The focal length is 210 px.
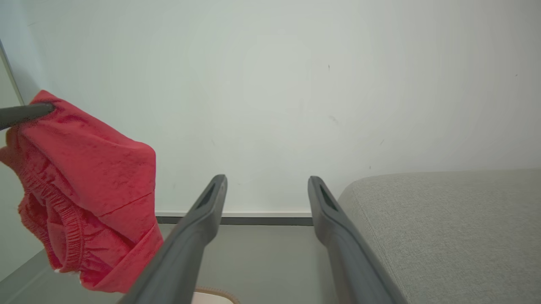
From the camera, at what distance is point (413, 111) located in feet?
2.072

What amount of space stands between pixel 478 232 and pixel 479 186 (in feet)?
0.474

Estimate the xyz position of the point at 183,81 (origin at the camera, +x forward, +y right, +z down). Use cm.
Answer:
(67.8, -28.9, -28.7)

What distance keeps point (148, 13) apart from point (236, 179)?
600 mm

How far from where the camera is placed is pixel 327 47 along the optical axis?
59.3cm

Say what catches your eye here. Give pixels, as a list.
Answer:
- gathered elastic band [70, 228]

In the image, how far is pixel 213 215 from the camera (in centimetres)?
8.6

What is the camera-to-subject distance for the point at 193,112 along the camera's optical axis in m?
0.716

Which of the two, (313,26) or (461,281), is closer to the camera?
(461,281)

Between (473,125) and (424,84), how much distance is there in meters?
0.222

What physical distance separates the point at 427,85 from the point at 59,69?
1.243 meters

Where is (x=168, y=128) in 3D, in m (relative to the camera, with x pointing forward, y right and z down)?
(0.749, -0.371, -0.146)

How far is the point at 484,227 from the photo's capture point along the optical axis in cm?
27.6

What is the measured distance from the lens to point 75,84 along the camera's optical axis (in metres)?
0.716

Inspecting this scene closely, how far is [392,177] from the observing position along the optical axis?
46.4 cm

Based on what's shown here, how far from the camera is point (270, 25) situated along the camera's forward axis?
58.7 centimetres

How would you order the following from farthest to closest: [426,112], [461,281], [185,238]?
[426,112] → [461,281] → [185,238]

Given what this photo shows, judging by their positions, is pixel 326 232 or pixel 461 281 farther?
pixel 461 281
